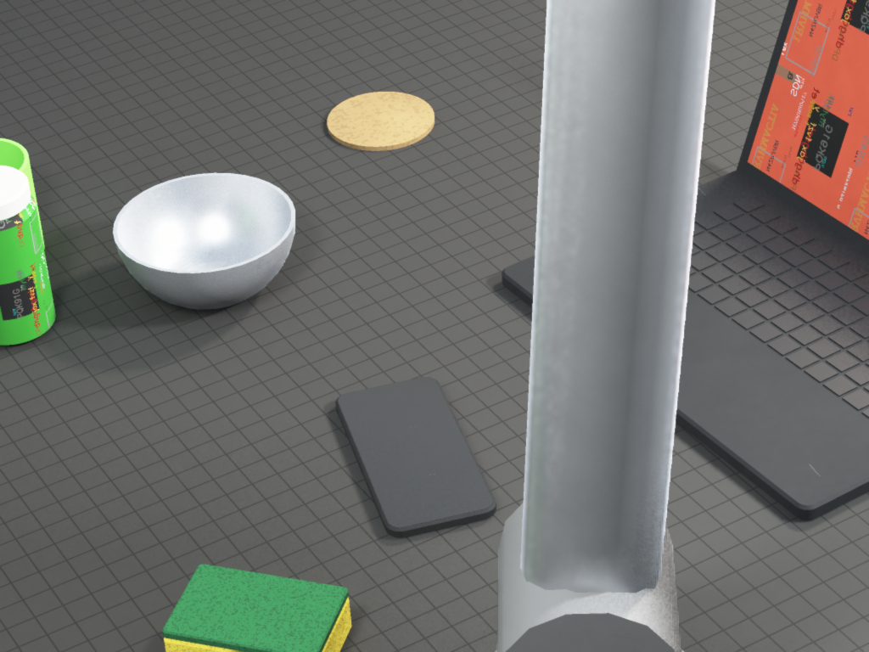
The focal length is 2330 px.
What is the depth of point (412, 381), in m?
1.589
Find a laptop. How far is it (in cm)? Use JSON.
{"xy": [786, 275], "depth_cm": 166.0}
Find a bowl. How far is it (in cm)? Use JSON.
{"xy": [206, 238], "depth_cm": 173.9}
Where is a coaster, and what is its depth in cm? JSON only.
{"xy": [380, 120], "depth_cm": 188.2}
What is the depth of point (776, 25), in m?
1.986
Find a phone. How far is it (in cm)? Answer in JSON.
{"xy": [414, 458], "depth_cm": 152.2}
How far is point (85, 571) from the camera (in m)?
1.460
